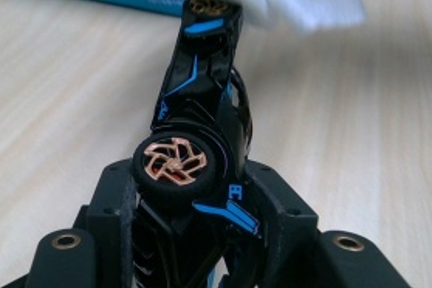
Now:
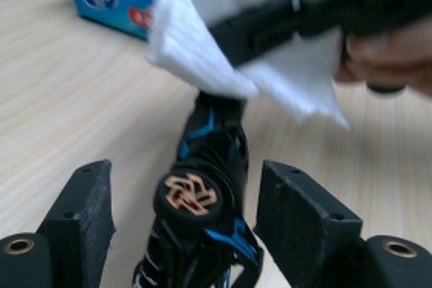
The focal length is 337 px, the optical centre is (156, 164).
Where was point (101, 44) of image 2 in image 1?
[31, 11]
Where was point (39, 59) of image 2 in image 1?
out of view
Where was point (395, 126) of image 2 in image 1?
[380, 46]
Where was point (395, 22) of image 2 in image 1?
out of view
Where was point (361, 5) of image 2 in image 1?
out of view
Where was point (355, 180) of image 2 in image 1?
[325, 120]
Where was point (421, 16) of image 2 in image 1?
out of view
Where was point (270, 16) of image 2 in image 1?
out of view
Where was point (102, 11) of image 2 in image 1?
out of view
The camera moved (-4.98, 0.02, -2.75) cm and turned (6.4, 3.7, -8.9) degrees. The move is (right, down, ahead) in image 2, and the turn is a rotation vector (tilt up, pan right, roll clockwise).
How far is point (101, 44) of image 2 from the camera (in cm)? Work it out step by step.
In image 1: (31, 11)
Lens distortion: small
Without the rotation = (31, 11) rotated by (-6.4, -3.7, 8.9) degrees = (34, 33)
Shift in x = 34 − 101 = -67 px
Pixels from centre = 34 − 156 = -122 px
Depth = (focal length × move right − pixels from centre × move ahead) / shift = (337 × (-4.98) − (-122) × (-2.75)) / (-67) = (-1678.26 − 335.5) / (-67) = -2013.76 / (-67) = 30.1 cm
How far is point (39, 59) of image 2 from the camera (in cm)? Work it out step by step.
In image 1: out of view, so can't triangulate
Depth ≈ 26.8 cm
